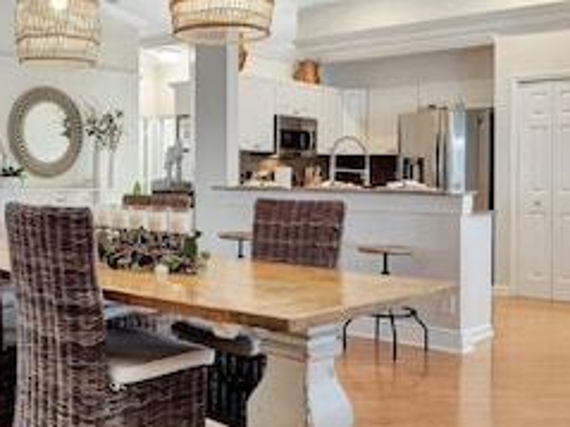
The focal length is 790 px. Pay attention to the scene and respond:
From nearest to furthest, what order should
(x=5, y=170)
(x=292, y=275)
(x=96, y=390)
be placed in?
(x=96, y=390) < (x=292, y=275) < (x=5, y=170)

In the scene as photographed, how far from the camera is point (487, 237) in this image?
18.2 feet

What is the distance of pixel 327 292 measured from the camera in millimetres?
2675

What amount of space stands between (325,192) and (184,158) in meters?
5.46

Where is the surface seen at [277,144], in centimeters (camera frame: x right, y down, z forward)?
(-11, -71, 823)

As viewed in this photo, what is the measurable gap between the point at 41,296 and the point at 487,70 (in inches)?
260

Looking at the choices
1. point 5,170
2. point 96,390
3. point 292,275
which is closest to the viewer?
point 96,390

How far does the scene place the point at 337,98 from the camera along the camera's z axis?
886 cm

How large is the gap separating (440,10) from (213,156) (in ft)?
8.15

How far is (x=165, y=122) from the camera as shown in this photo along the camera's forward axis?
39.4 ft

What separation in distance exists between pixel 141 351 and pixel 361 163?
644 cm

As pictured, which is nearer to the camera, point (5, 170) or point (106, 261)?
point (106, 261)

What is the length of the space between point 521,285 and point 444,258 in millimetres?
2415

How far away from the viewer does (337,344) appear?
8.83ft

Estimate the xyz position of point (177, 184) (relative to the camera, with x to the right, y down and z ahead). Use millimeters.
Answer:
(-1198, -316, 8654)

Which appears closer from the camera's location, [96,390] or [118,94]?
[96,390]

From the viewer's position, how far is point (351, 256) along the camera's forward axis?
19.1 feet

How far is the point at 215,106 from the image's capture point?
21.7 feet

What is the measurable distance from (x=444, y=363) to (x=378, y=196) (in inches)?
48.4

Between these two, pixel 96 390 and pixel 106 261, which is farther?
pixel 106 261

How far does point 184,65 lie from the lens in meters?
11.9

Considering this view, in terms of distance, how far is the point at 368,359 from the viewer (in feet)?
16.4

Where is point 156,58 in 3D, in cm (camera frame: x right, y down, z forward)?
(-190, -227, 1142)
